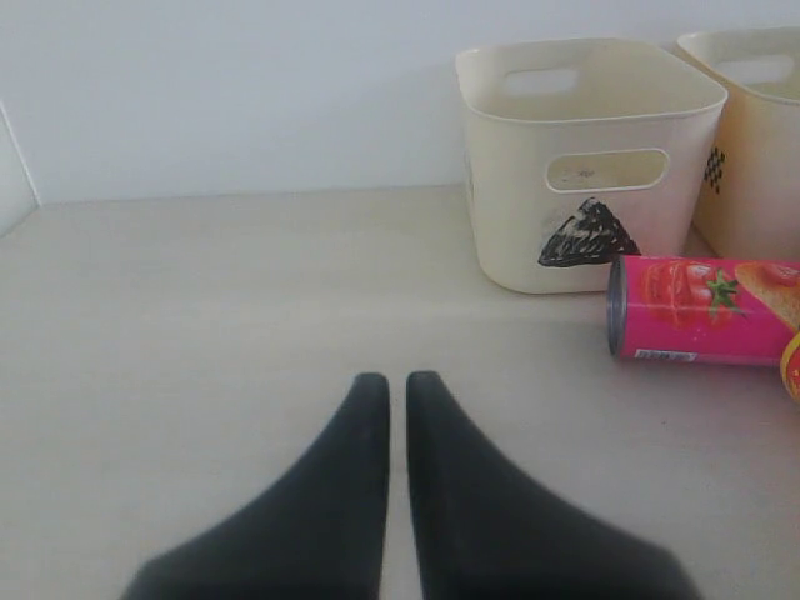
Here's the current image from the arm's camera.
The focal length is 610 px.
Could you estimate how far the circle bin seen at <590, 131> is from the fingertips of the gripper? Approximately 328 millimetres.
